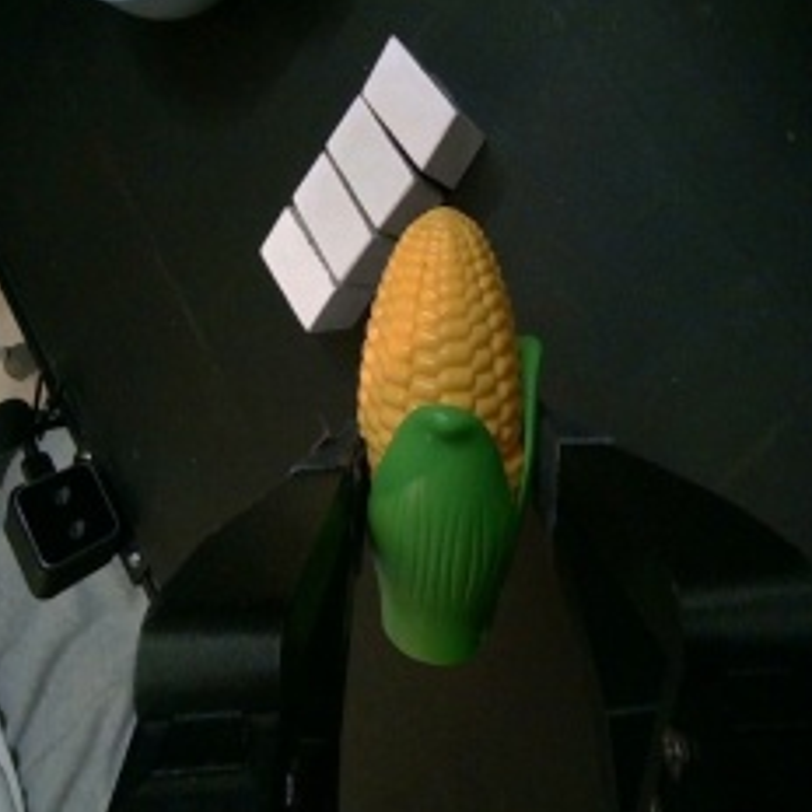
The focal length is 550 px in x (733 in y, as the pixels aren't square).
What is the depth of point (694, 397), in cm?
19.1
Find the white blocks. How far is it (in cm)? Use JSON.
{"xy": [365, 173], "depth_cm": 20.8}
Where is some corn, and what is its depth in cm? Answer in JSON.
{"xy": [439, 383], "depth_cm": 10.4}
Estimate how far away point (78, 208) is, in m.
0.326
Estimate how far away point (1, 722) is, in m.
0.569
